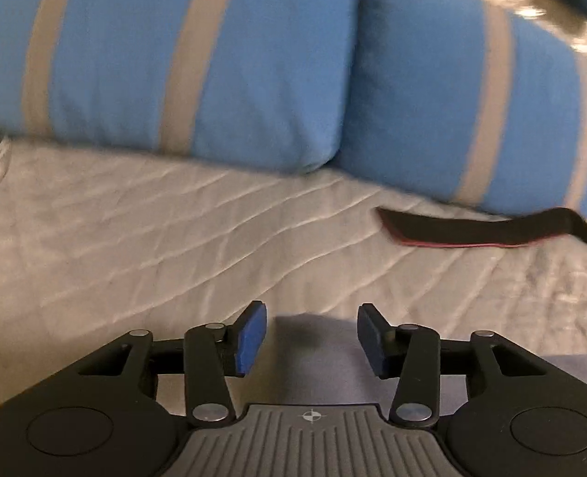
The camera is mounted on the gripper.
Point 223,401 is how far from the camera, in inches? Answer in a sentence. Seen from the camera, point 223,401 lies at a depth of 2.5 inches.
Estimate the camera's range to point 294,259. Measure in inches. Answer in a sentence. From where the picture was taken, point 294,259 is about 9.0 inches away.
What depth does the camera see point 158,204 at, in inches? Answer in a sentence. From where the picture was taken, point 158,204 is about 10.7 inches away.
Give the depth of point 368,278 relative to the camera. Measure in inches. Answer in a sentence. From where the picture was taken, point 368,278 is about 9.3 inches away.
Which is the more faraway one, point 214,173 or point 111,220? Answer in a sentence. Comparing how far point 214,173 and point 111,220 are from the camera, the farther is point 214,173.
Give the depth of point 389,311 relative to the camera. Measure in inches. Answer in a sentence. Relative to the camera, point 389,311 sits at a depth of 8.5 inches.
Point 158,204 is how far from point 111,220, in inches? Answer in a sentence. In the real scene, point 111,220 and point 158,204 are separated by 1.7 inches, point to point.
